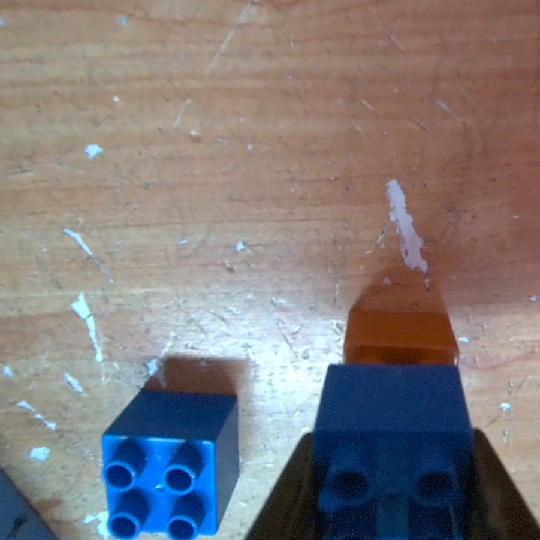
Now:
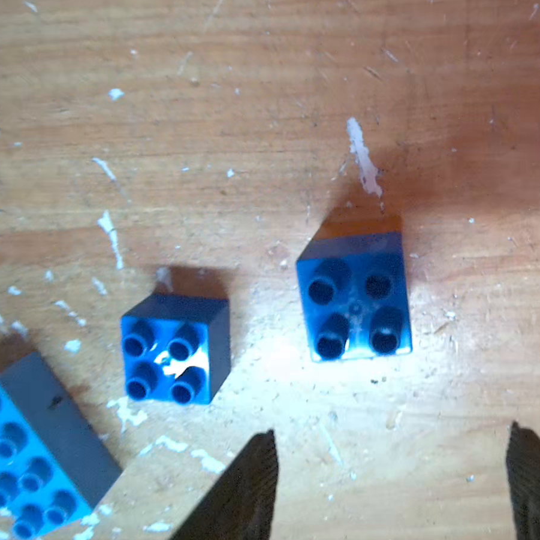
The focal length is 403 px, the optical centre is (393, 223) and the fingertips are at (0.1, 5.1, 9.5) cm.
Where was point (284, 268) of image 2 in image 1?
[305, 357]
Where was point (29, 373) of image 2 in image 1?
out of view
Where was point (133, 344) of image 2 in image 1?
[119, 472]
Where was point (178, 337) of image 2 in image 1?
[176, 462]
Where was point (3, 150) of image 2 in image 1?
out of view
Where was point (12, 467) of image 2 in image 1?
out of view
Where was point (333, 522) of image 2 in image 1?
out of view
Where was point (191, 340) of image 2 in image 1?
[193, 464]
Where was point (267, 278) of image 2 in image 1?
[284, 369]
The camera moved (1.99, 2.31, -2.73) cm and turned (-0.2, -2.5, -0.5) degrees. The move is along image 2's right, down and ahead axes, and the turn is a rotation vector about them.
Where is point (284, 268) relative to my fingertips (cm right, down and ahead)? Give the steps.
Same point in image 1: (305, 357)
Lens distortion: small
With the camera's turn undone = (305, 357) rotated by (0.2, 2.5, 0.5) degrees = (322, 354)
Disparity in y = 354 - 268 = 86 px
Pixels from centre = 354 - 223 = 131 px
Depth = (focal length * move down - pixels from centre * move ahead) / disparity = (403 * 2.31 - 131 * (-2.73)) / 86 = (930.93 - (-357.63)) / 86 = 1288.56 / 86 = 15.0 cm
Right of the camera = (x - centre x) * depth / focal length = (284 - 393) * 15.0 / 403 = -4.1 cm
Down from the camera = (y - centre y) * depth / focal length = (268 - 223) * 15.0 / 403 = 1.7 cm
From the fingertips = (right, down, depth) - fingertips = (-4.1, 1.7, 15.0) - (0.1, 5.1, 9.5) = (-4.2, -3.4, 5.5) cm
Between the fingers? no
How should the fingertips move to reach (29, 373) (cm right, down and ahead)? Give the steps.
Same point in image 1: out of view, so can't triangulate
Estimated depth: about 16.3 cm
Right of the camera: about -14.7 cm
Down from the camera: about 5.7 cm
From the fingertips = (right, down, depth) - fingertips = (-14.7, 5.7, 16.3) - (0.1, 5.1, 9.5) = (-14.8, 0.6, 6.8) cm
Between the fingers? no
